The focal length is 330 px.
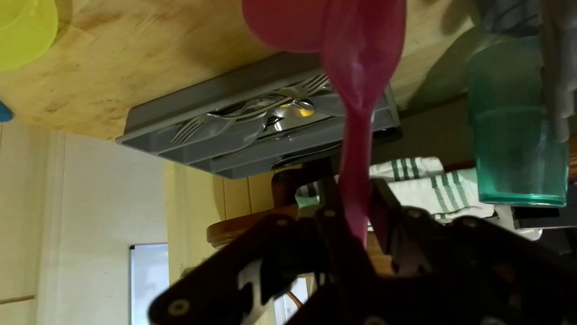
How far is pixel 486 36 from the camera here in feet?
1.158

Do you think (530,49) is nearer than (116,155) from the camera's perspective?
Yes

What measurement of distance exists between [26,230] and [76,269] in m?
0.273

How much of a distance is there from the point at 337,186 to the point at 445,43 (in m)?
0.282

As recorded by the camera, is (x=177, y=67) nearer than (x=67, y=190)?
Yes

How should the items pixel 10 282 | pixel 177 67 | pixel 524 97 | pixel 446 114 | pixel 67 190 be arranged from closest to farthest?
1. pixel 524 97
2. pixel 177 67
3. pixel 446 114
4. pixel 10 282
5. pixel 67 190

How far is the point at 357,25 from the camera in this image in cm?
13.7

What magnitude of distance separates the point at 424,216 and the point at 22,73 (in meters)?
0.369

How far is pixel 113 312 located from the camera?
161.8cm

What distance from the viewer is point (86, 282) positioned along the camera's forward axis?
1.559 metres

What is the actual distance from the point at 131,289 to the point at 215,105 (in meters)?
1.715

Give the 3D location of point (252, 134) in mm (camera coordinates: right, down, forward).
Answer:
(-54, -40, 456)

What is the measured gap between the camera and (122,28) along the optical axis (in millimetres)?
271

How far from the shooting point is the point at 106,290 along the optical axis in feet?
5.304

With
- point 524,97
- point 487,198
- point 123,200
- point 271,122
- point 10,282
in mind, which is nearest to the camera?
point 524,97

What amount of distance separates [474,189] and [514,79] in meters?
0.134

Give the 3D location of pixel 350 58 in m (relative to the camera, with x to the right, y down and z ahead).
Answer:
(0.025, -0.045, 0.141)

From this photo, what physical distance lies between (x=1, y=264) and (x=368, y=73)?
1.754 m

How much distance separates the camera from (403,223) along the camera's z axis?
12.2cm

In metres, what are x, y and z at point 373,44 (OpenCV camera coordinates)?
(0.034, -0.049, 0.138)

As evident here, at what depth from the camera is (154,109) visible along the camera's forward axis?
377 mm

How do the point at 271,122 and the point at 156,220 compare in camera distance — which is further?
the point at 156,220

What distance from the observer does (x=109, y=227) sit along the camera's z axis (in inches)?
67.14
